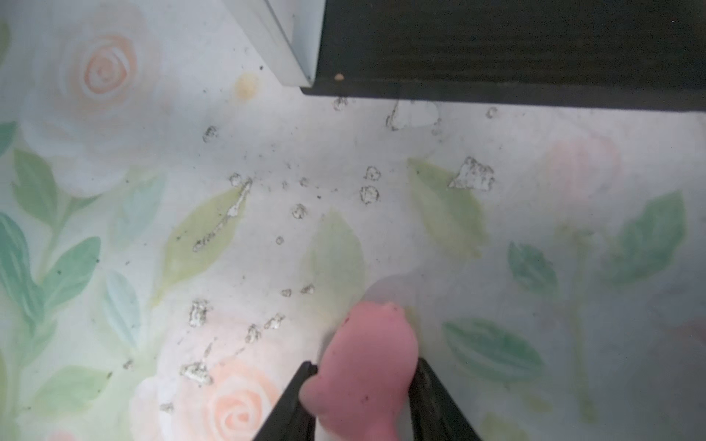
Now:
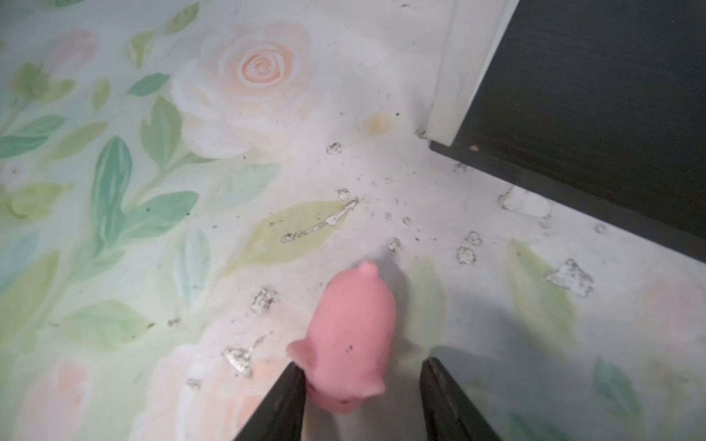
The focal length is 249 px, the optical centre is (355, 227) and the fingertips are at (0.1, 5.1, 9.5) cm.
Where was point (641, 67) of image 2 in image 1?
out of view
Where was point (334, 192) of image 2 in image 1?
[225, 181]
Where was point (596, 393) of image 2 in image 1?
[514, 275]
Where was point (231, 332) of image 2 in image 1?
[181, 352]
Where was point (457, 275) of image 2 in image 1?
[366, 217]
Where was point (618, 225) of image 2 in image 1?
[507, 102]
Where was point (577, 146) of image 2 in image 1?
[444, 29]
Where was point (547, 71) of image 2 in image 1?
out of view
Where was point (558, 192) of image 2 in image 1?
[441, 90]
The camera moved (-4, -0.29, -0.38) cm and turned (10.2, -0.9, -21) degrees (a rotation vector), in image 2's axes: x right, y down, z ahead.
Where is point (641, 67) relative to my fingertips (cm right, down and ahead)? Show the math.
In image 1: out of view, so can't triangulate
Estimated depth ≈ 11.4 cm
Right of the camera ≈ 13.2 cm
Down from the camera ≈ -6.9 cm
Offset = (right, down, depth) − fingertips = (13.2, -6.9, 11.4) − (0.1, 5.1, 9.5) = (13.1, -12.0, 1.9) cm
Would closing now pinch that exact spot? no
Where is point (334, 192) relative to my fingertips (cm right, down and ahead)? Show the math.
In image 1: (225, 181)
Lens distortion: small
With the camera's turn undone = (225, 181) rotated by (-10.2, 0.9, 21) degrees = (250, 184)
Disparity in x = 250 − 334 = -84 px
Pixels from centre = 250 − 355 = -105 px
Depth = (focal length × move right − pixels from centre × move ahead) ÷ disparity = (249 × (-4) − (-105) × (-0.38)) ÷ (-84) = (-996 − 39.9) ÷ (-84) = -1035.9 ÷ (-84) = 12.3 cm
Right of the camera ≈ -1.1 cm
Down from the camera ≈ -1.6 cm
Offset = (right, down, depth) − fingertips = (-1.1, -1.6, 12.3) − (0.1, 5.1, 9.5) = (-1.2, -6.7, 2.8) cm
Would closing now pinch that exact spot? no
